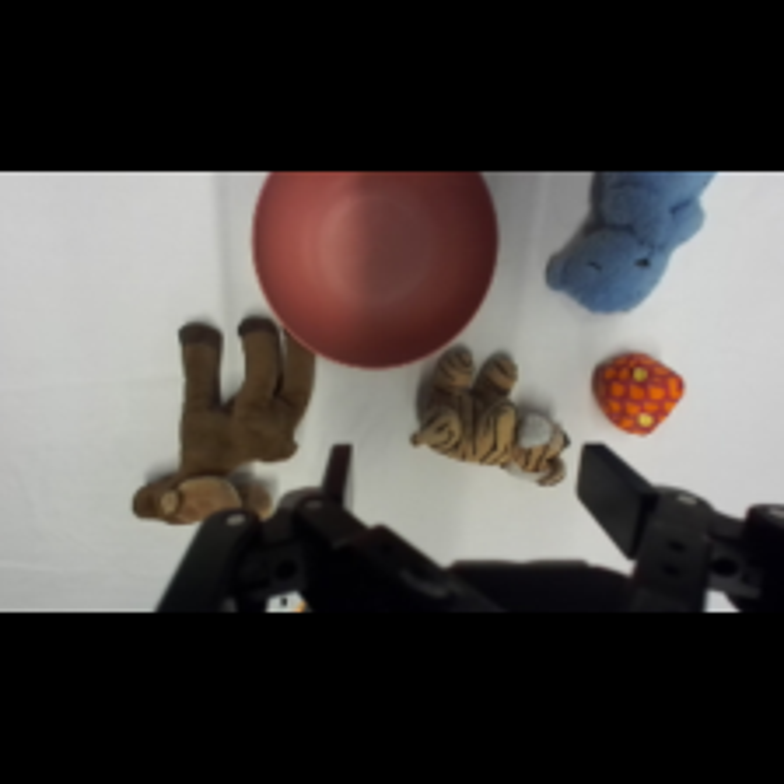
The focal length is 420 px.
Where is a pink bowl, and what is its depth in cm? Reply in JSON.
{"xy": [372, 271], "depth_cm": 36.6}
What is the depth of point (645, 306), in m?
0.38
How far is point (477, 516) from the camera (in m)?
0.45
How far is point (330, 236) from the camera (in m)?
0.36
